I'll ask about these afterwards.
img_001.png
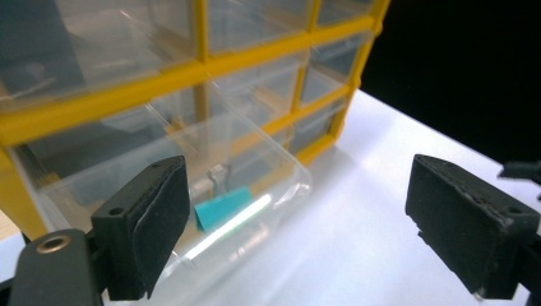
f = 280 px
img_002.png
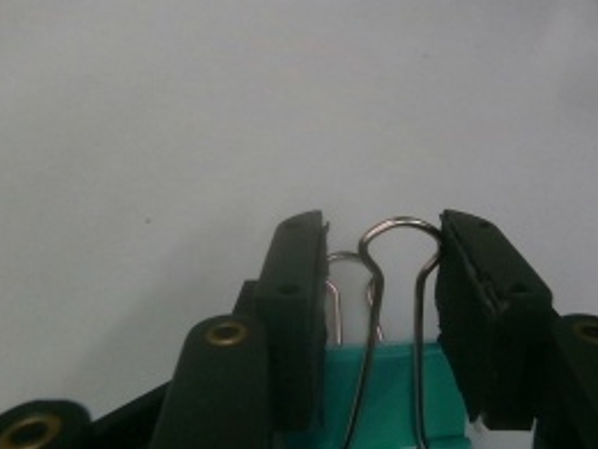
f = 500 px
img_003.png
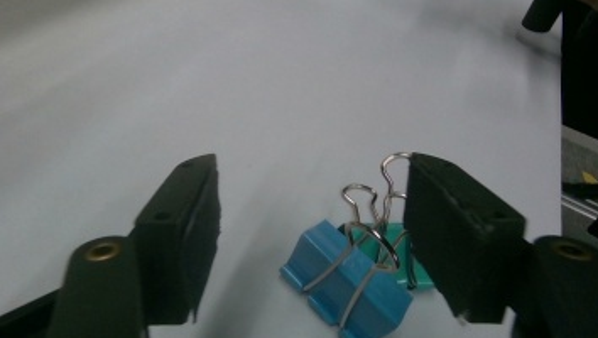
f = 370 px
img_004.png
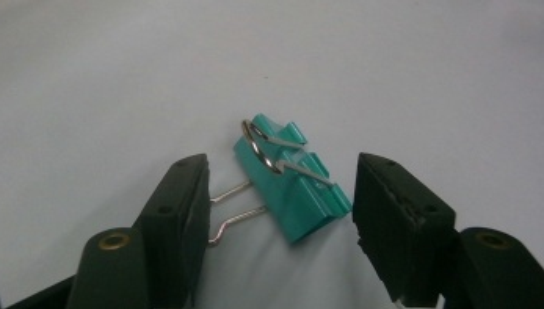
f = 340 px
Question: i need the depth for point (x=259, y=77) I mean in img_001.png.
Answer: 23.6 cm

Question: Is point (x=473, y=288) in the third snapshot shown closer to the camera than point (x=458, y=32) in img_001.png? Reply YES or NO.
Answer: YES

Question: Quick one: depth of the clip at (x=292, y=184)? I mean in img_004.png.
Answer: 11.2 cm

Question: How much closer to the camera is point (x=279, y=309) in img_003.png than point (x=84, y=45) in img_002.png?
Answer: 2.9 cm

